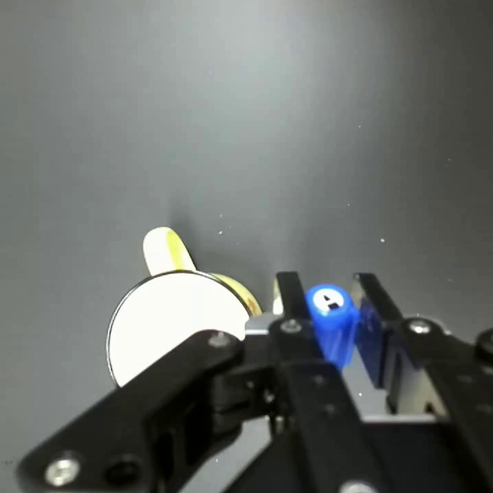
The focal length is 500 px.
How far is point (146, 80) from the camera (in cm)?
40.3
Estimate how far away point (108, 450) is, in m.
0.09
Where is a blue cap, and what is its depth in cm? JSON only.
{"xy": [329, 300], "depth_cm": 16.0}
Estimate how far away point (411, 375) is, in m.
0.11
